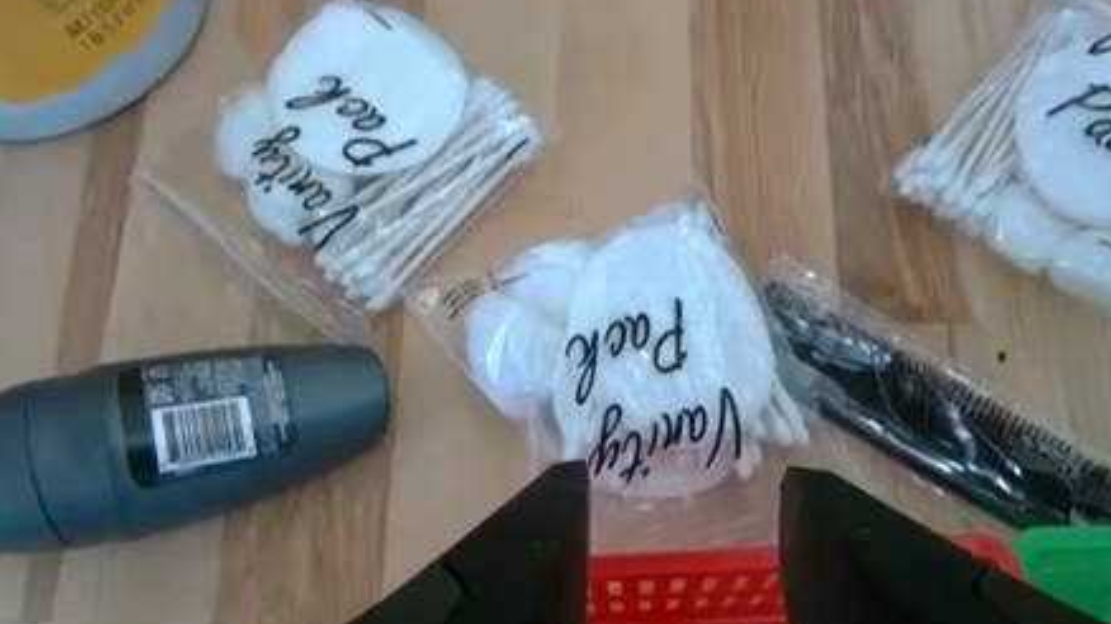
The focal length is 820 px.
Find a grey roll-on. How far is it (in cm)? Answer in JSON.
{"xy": [138, 437], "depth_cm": 20.1}
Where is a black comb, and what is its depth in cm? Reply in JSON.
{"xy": [952, 412], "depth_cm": 23.8}
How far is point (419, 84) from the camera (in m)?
0.247
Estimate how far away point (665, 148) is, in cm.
26.3
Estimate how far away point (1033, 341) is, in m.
0.245
